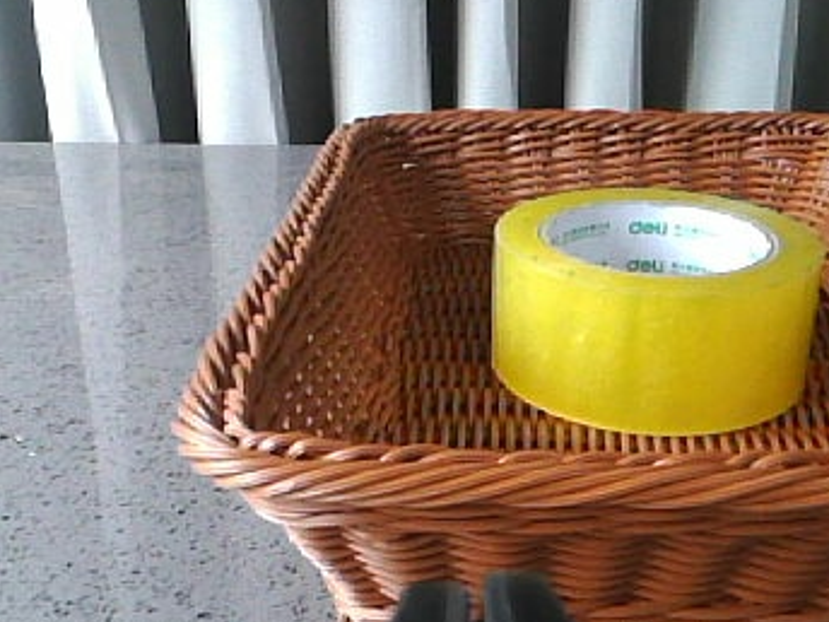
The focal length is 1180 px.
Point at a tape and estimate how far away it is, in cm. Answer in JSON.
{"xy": [651, 309], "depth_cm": 36.4}
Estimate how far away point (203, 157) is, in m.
0.730
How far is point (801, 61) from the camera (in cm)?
78.2
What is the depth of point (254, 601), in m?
0.319
